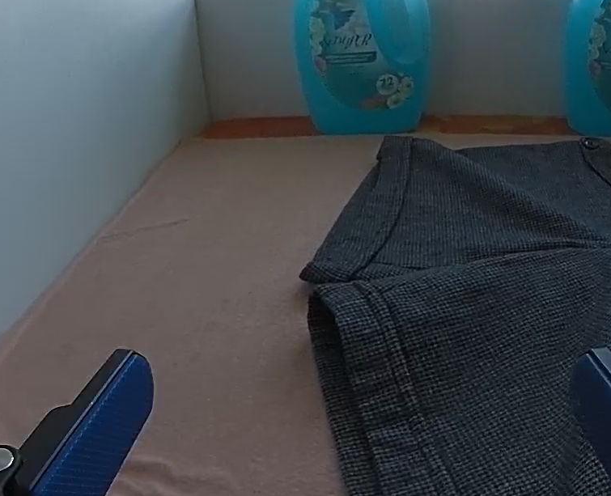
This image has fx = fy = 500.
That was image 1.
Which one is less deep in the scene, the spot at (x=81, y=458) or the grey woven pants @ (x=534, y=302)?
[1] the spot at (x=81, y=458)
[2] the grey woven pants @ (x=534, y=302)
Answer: [1]
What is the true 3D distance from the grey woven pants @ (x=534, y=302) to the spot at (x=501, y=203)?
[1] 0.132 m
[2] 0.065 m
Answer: [1]
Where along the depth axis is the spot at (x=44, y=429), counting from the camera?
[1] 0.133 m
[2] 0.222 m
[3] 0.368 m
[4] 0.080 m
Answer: [4]
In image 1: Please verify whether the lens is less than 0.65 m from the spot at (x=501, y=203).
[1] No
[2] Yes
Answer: [2]
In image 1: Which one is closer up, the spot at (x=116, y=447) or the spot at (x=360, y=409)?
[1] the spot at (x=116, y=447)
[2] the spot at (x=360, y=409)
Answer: [1]
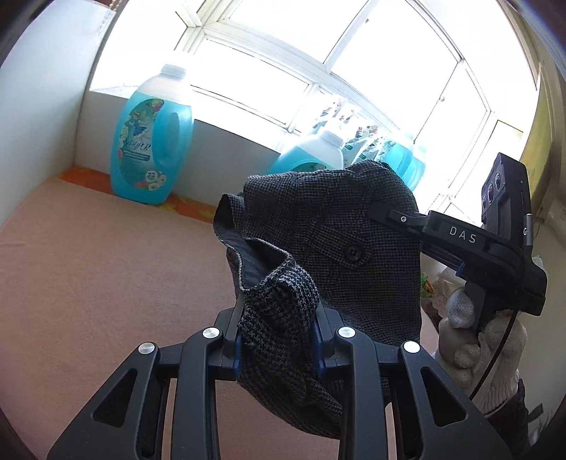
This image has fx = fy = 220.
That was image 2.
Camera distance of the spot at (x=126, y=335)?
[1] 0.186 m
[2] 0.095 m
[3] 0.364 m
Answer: [1]
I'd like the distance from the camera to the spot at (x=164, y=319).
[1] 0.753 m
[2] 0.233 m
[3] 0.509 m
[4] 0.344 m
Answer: [2]
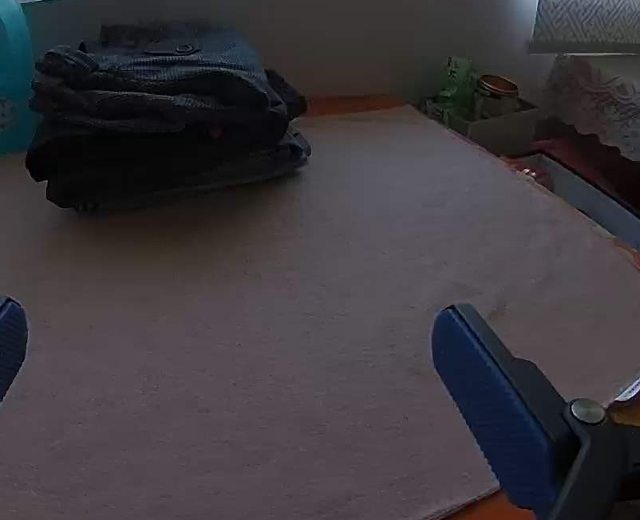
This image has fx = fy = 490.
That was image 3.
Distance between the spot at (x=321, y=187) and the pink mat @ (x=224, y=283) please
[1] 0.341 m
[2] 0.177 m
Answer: [2]
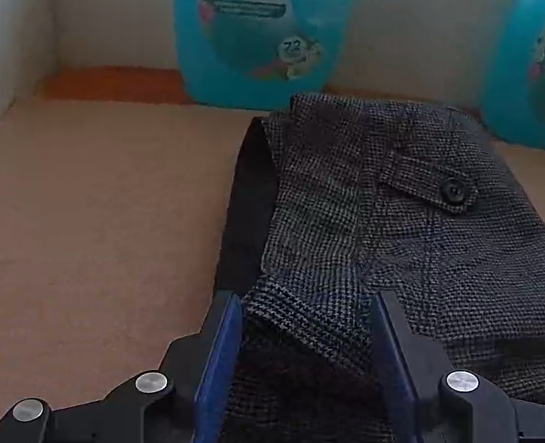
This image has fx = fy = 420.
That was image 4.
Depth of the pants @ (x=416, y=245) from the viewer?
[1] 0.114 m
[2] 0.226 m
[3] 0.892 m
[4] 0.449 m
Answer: [2]
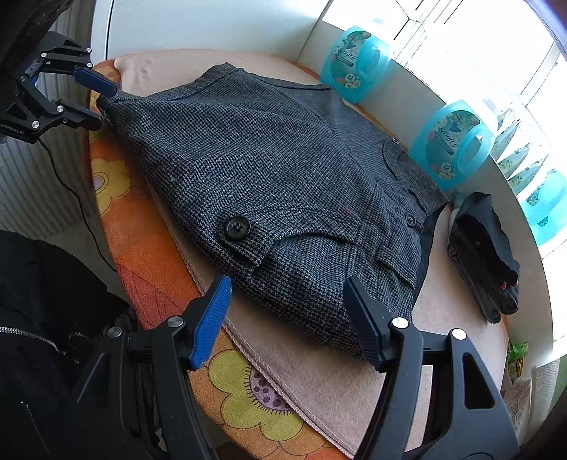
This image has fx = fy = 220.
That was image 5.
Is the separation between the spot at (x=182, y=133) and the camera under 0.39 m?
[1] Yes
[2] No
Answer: [1]
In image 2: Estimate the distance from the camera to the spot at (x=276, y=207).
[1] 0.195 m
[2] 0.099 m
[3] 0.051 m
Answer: [1]
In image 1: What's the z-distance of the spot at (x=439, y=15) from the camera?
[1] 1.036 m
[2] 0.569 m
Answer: [2]
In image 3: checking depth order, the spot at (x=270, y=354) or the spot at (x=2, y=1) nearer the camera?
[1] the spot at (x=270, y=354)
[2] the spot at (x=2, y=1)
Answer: [1]
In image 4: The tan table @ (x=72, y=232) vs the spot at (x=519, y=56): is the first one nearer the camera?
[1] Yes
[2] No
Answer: [1]
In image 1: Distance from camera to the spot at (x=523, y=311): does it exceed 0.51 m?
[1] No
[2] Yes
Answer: [1]
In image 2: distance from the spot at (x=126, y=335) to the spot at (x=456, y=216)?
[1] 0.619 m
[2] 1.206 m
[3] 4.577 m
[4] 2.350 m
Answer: [4]
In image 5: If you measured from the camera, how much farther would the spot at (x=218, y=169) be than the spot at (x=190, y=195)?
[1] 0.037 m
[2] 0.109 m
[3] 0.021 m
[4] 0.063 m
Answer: [3]
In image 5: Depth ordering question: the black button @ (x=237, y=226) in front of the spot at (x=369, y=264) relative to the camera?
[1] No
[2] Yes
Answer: [2]
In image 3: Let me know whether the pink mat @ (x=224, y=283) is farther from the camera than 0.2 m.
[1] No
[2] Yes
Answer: [2]
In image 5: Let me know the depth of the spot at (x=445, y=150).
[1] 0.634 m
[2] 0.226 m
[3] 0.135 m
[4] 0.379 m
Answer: [4]
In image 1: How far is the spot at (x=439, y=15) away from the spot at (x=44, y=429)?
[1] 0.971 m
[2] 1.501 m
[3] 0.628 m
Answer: [3]
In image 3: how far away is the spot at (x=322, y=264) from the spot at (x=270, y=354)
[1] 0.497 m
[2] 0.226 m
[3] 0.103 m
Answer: [3]
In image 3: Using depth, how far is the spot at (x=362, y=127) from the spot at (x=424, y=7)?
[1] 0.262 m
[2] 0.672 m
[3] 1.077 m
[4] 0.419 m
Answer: [1]
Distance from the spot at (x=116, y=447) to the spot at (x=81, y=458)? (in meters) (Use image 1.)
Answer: 0.015 m
